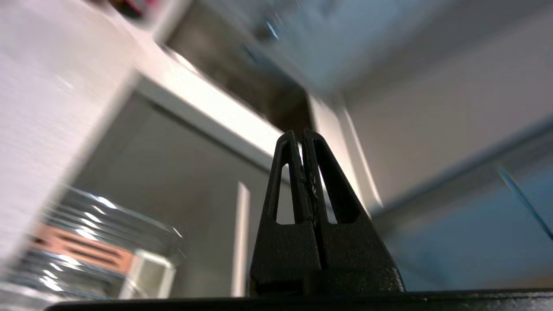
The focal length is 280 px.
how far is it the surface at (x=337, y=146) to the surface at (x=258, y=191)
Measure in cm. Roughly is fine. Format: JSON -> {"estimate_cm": 32}
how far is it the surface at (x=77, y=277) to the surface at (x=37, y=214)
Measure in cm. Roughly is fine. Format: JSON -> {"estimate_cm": 37}
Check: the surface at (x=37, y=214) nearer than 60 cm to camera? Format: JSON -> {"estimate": true}
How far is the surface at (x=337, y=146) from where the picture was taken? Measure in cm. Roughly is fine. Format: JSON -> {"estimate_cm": 90}
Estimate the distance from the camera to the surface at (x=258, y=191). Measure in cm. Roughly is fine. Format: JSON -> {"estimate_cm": 73}
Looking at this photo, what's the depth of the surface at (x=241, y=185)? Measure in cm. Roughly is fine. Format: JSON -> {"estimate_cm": 71}
